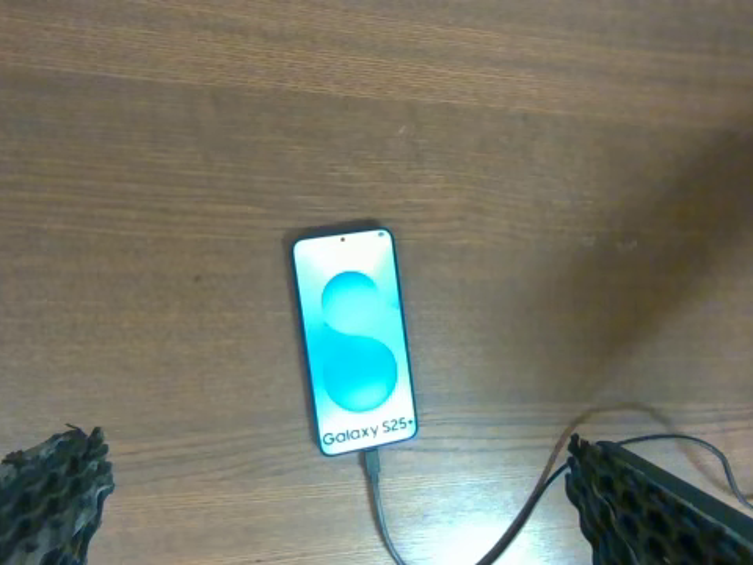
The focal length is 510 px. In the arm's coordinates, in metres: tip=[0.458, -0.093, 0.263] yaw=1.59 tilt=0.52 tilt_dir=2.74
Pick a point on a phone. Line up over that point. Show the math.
Phone: at (342, 261)
Going straight down, the gripper lands at: (256, 337)
Offset right in the image: about 0.058 m
Offset up in the image: about 0.054 m
Image right, in the arm's axes = (cos(yaw), sin(yaw)) = (cos(1.59), sin(1.59)) = (-0.019, 1.000)
Image up, in the arm's axes = (-sin(yaw), cos(yaw)) = (-1.000, -0.019)
Move = offset right * image right + offset up * image up = 0.058 * (-0.019, 1.000) + 0.054 * (-1.000, -0.019) = (-0.055, 0.057) m
New position = tip + move = (0.458, -0.093) + (-0.055, 0.057) = (0.403, -0.036) m
Distance to move = sqrt((-0.055)^2 + 0.057^2) = 0.079 m
Already lined up (within 0.02 m)? 0.079 >= 0.02, so no
